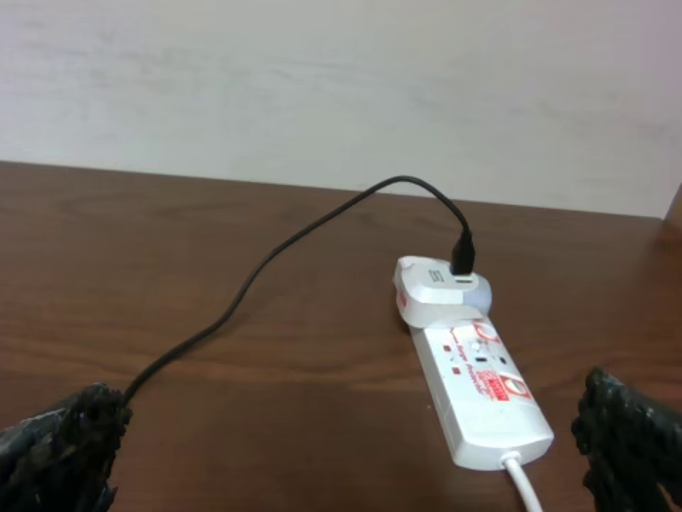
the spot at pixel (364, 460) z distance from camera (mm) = 276
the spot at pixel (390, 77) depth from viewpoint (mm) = 564
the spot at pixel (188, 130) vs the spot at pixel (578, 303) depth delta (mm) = 122
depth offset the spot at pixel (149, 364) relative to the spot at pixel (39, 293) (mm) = -50
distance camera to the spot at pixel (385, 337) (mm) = 374
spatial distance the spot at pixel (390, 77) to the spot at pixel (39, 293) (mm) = 439
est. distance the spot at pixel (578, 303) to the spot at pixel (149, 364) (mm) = 389
